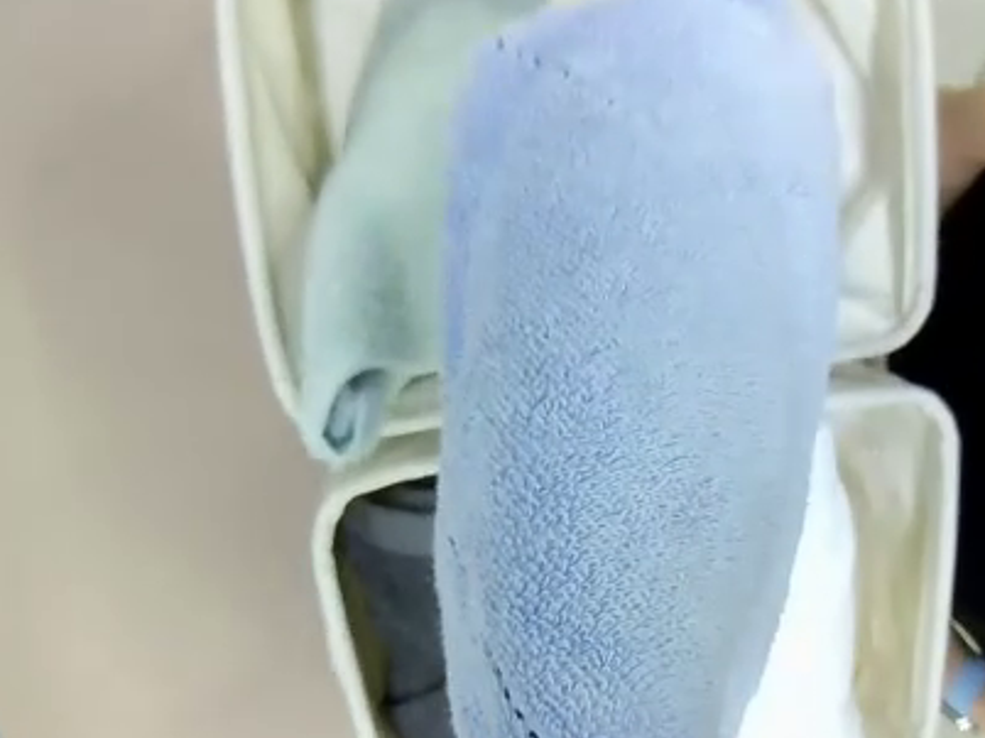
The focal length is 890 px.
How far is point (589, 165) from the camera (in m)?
0.128
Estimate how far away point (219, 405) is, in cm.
43.6
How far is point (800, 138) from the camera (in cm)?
14.1
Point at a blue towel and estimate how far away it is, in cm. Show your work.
Location: (645, 207)
Endpoints: (440, 487), (805, 498)
Span in pixels = √((805 − 440)² + (498 − 487)²) = 365 px
Actual span ≈ 5.7 cm
Distance = focal length × actual span ÷ span in pixels = 890 × 5.7 ÷ 365 = 13.9 cm
